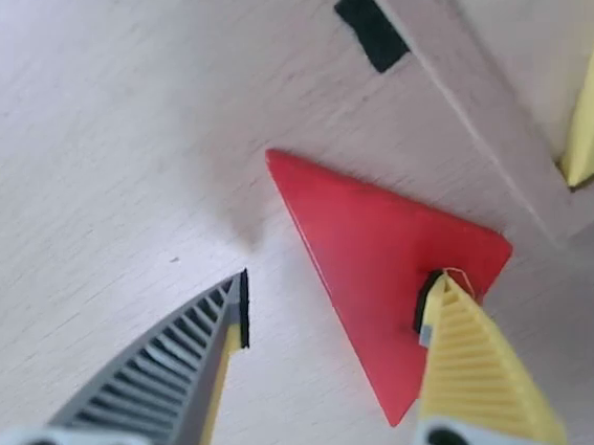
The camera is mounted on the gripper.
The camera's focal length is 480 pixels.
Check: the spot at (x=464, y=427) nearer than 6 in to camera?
Yes.
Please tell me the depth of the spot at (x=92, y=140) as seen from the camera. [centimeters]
About 11.8 cm from the camera.
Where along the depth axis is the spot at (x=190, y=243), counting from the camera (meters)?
0.130 m, roughly.
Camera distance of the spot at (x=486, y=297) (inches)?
Somewhere near 5.5 in.
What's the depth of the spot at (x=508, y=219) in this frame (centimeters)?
Approximately 13.0 cm.
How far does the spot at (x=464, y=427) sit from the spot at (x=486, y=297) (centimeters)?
It's about 7.0 cm.
